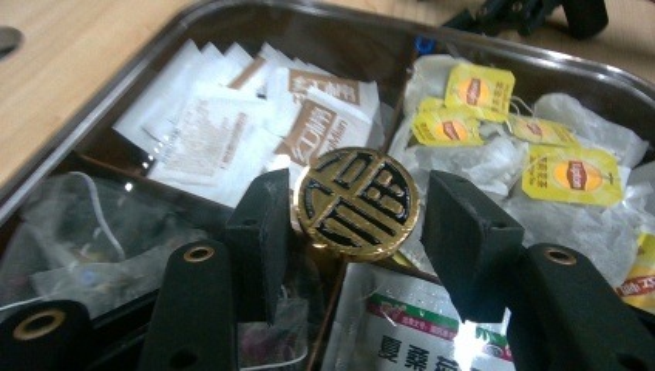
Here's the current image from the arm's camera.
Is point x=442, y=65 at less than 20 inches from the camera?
yes
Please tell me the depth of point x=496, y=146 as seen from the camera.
5.2 inches
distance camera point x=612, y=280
4.5 inches
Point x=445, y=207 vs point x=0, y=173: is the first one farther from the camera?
no
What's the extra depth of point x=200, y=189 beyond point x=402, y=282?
1.5 inches
